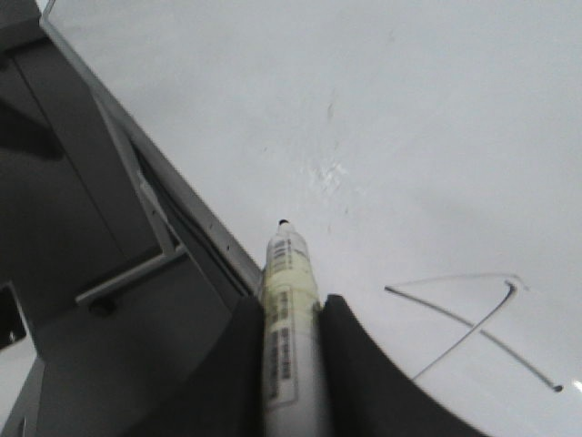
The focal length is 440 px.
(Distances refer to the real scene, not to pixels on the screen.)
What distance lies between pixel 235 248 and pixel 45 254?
3.496 feet

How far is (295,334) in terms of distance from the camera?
3.74 inches

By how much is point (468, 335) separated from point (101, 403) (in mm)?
1266

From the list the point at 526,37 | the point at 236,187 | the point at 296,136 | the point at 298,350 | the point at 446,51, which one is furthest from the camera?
the point at 236,187

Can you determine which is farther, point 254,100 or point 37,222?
point 37,222

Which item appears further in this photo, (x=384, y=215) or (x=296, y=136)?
(x=296, y=136)

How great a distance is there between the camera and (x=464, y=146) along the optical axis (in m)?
0.29

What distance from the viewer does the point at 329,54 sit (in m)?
0.37

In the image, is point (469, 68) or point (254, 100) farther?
point (254, 100)

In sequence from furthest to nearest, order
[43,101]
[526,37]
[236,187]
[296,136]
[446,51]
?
[43,101] → [236,187] → [296,136] → [446,51] → [526,37]

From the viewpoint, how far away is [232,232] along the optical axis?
1.347ft

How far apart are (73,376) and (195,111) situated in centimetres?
115.5

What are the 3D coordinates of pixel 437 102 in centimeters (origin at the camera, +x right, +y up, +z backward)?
(9.8, 7.3, -30.7)

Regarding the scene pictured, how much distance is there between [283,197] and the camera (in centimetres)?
38.1

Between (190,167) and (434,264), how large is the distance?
0.908ft

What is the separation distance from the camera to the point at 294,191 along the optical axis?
0.38 meters

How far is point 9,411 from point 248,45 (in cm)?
42.2

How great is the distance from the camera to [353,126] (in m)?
0.35

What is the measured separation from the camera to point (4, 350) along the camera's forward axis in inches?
17.61

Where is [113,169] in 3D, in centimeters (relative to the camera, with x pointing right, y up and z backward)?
(-47.8, 10.3, -118.0)

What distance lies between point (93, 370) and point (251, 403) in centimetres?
143.2

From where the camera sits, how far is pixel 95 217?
124.6 cm

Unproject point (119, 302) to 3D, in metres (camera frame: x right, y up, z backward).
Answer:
(-0.554, -0.297, -1.420)
